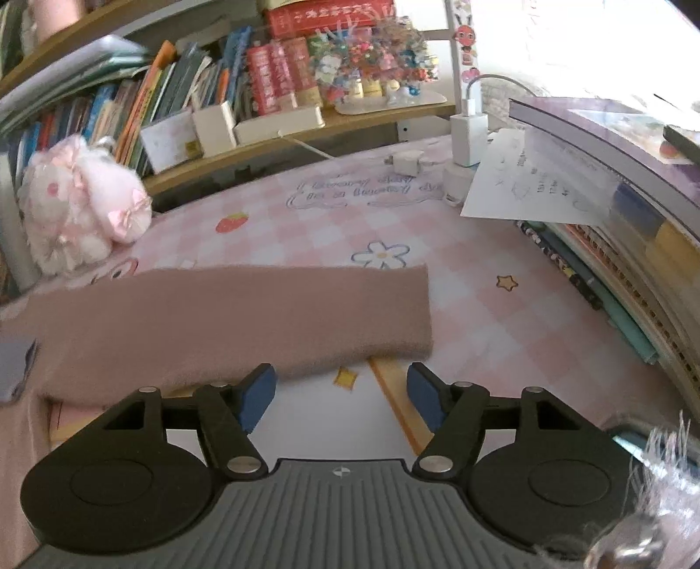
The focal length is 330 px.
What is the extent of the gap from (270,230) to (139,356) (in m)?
0.167

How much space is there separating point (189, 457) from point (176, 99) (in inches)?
19.89

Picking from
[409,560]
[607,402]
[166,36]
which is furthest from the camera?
[166,36]

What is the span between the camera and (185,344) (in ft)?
0.621

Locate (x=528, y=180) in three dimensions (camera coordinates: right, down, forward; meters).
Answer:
(0.130, -0.078, 0.190)

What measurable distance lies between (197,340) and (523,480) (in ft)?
0.621

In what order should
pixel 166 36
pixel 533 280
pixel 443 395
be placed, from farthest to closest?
pixel 166 36, pixel 533 280, pixel 443 395

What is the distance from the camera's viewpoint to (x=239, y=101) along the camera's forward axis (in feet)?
1.293

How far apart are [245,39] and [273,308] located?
418mm

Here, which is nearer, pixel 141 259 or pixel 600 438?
pixel 600 438

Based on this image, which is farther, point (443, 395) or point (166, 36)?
point (166, 36)

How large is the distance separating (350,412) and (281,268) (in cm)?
11.5

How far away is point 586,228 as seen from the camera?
17.5 centimetres

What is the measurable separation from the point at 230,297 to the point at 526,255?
215 millimetres

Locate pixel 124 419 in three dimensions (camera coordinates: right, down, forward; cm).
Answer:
(-5.7, 3.3, 6.7)

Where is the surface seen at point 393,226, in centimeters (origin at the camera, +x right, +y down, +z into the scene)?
(4.5, -5.6, 26.8)

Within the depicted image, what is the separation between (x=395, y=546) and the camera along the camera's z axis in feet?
0.121

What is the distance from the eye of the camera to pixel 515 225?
24.3 cm

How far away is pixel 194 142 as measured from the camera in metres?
0.413

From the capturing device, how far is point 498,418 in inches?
3.07

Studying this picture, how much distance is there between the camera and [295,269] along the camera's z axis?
0.733ft

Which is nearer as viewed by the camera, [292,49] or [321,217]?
[321,217]

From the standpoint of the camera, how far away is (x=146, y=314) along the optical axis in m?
0.211
